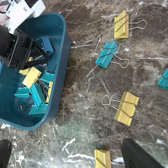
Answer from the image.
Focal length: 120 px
Q1. Is the yellow clip at (102, 166) nearer to the camera than the binder clips at (36, 87), or the other way round?
A1. the yellow clip

Q2. Depth reading at the surface at (4, 82)?
A2. approx. 268 mm

Q3. Tell me the distance from the viewpoint to the surface at (144, 148).
A3. approx. 219 mm

Q4. Please tell me the depth of the surface at (79, 161) as seen from the camera.
A4. approx. 237 mm

Q5. what depth is the surface at (84, 14) at
A5. approx. 312 mm

Q6. distance from the binder clips at (36, 87) to the yellow clip at (102, 166)?
A6. approx. 197 mm

Q7. The surface at (126, 65) or the surface at (56, 53): which one is nearer the camera?
A7. the surface at (126, 65)

Q8. Can you tell how far the surface at (21, 151) is from the camera?
A8. approx. 270 mm

